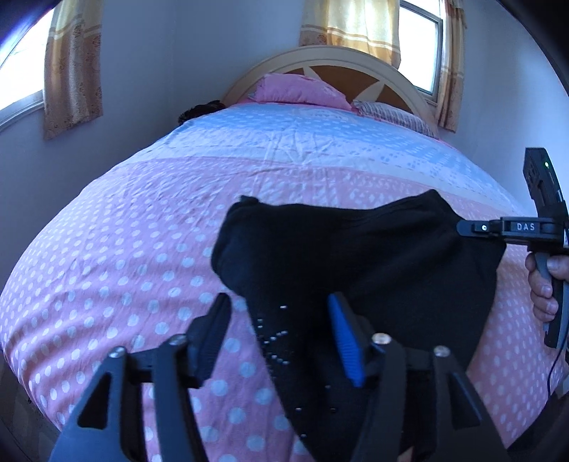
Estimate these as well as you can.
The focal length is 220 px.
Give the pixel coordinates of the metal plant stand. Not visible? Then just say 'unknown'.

unknown

Report the depth value at the point at 323,298. I need it in centimeters.

11.1 centimetres

How far away from the viewer does the point at 326,244 sit (centimeters)?

13.6 centimetres

Work out how far the headboard at 391,76 is from the camera's viewpoint. I need it in centimeters. Not visible? Then just say 'unknown'.

120.9 centimetres

